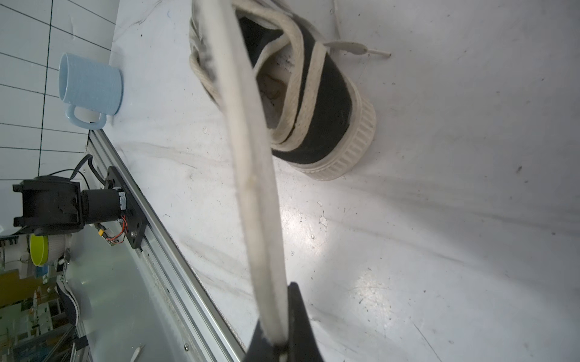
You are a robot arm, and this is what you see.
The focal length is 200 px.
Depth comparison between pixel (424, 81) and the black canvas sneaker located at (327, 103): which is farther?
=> Pixel (424, 81).
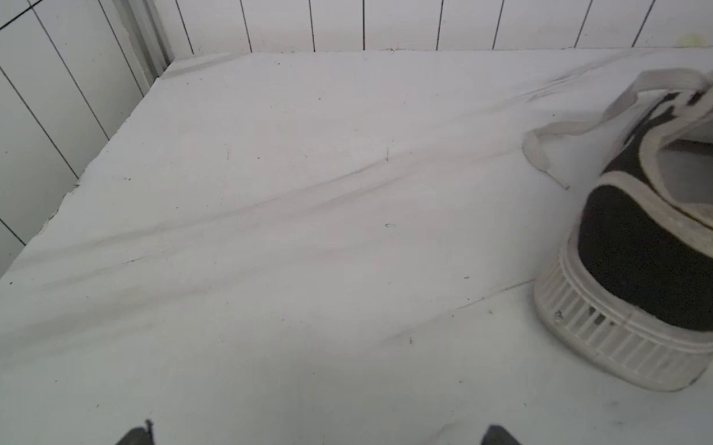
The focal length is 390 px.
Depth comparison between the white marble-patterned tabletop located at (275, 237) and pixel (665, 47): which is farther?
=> Pixel (665, 47).
